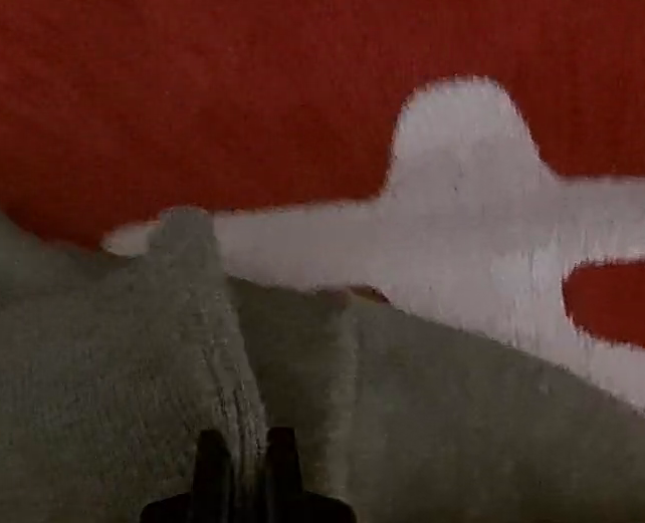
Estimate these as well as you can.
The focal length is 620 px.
true distance the spot at pixel (214, 384) to the spot at pixel (615, 219) = 12.6 centimetres.
camera-nearest of the spot at pixel (392, 227) and the spot at pixel (168, 420) = The spot at pixel (168, 420).
the spot at pixel (615, 219) depth value = 17.3 centimetres.
direct distance the spot at pixel (168, 420)–the spot at pixel (282, 221) = 7.1 centimetres.
point-to-point distance the spot at pixel (271, 321)–the spot at pixel (338, 442) = 3.6 centimetres.
measured depth of the spot at pixel (214, 384) = 13.3 centimetres.
viewer distance to the spot at pixel (271, 321) = 15.8 centimetres.
